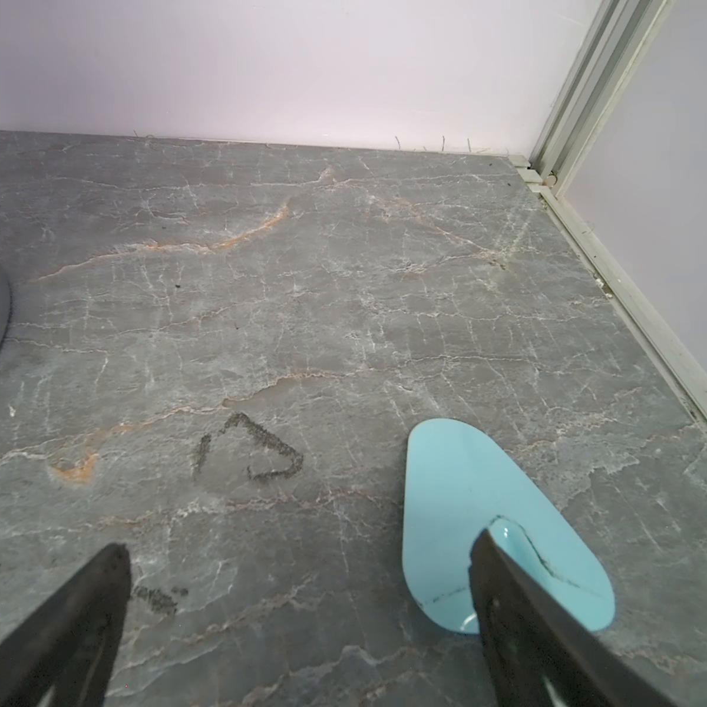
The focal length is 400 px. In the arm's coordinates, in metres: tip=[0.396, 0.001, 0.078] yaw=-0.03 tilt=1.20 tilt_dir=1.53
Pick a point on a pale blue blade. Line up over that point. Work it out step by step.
Pale blue blade: pixel (468, 492)
Going straight down, the gripper lands at: (290, 622)
Offset right in the image ≈ 0.072 m
Offset up in the image ≈ 0.039 m
Image right, in the arm's axes = (cos(yaw), sin(yaw)) = (cos(-0.03), sin(-0.03)) = (1.000, -0.030)
Image up, in the arm's axes = (-sin(yaw), cos(yaw)) = (0.030, 1.000)
Move = offset right × image right + offset up × image up = 0.072 × (1.000, -0.030) + 0.039 × (0.030, 1.000) = (0.073, 0.037) m
Goal = tip + move = (0.396, 0.001) + (0.073, 0.037) = (0.469, 0.038) m
Length of the move = √(0.073² + 0.037²) = 0.082 m
Lined up already (within 0.02 m)? 0.082 ≥ 0.02, so no
